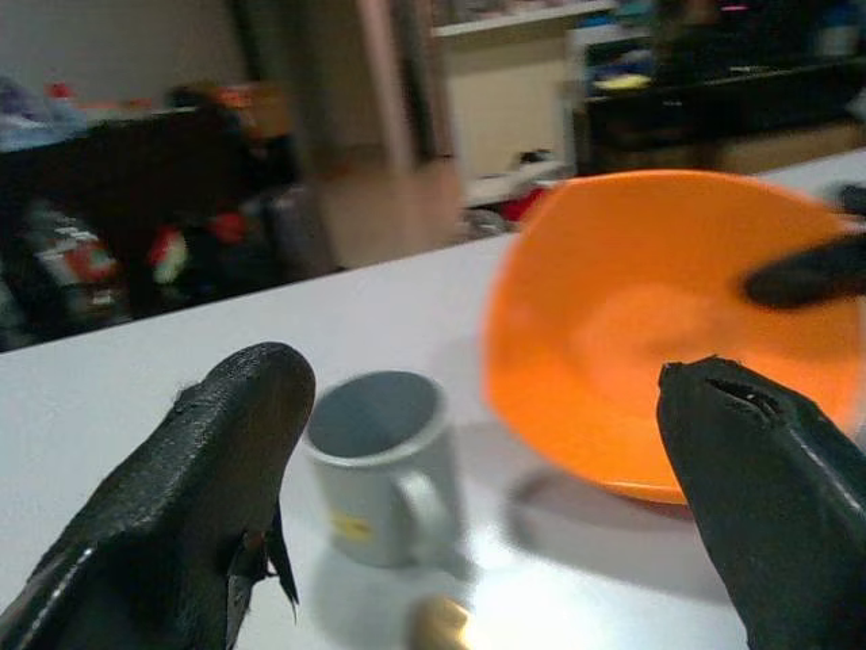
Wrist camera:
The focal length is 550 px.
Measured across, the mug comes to 6.8 centimeters.
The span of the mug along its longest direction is 10.3 centimeters.
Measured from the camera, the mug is 24.8 centimeters away.
